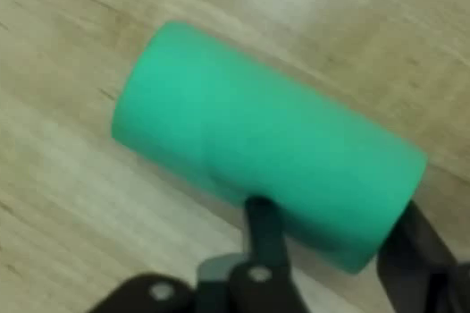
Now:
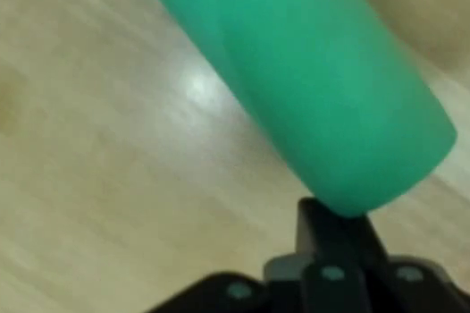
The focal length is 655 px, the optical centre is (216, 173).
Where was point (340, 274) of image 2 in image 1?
on the gripper
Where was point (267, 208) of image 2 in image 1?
out of view
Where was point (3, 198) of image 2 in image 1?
out of view
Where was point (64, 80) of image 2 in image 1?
out of view
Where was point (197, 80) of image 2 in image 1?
out of view
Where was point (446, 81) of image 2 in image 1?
out of view
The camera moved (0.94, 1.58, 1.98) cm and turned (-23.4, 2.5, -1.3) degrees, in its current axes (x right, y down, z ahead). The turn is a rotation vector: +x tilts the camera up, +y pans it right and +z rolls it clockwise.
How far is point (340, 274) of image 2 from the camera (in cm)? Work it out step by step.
Same point in image 1: it moves with the camera, so can't triangulate
Depth ≈ 12.6 cm
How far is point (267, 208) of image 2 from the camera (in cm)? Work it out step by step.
Same point in image 1: out of view, so can't triangulate
Depth ≈ 22.6 cm
